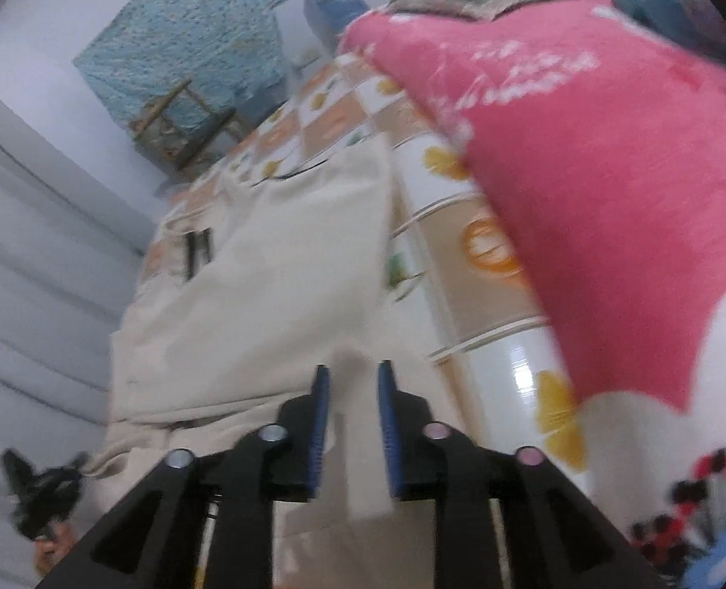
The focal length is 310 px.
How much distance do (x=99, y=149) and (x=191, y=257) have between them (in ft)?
5.88

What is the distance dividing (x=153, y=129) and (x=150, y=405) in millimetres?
1852

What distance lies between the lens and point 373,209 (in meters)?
0.21

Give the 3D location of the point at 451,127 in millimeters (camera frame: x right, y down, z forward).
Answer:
(76, -141, 232)

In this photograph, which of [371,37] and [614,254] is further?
[371,37]

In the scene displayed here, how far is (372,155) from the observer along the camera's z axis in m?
0.25

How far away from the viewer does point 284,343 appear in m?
0.20

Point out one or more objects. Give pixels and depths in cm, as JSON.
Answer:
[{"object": "pink blanket", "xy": [608, 192], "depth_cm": 11.7}, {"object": "wooden stand", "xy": [182, 121], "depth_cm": 153.8}, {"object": "blue textured panel", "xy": [187, 50], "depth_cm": 121.1}]

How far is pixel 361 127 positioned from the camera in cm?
32.3

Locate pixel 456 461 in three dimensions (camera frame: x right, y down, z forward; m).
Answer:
(0.024, 0.041, 0.067)

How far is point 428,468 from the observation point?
70 millimetres

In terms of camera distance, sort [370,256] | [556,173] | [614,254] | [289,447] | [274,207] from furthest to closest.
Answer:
[274,207], [370,256], [556,173], [614,254], [289,447]

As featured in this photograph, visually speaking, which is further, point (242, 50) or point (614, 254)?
point (242, 50)

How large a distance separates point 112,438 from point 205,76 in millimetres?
1984

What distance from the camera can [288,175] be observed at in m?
0.35

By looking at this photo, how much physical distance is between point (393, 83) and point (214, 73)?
1.77 m

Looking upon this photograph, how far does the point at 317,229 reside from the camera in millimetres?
236

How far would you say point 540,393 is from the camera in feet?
0.40
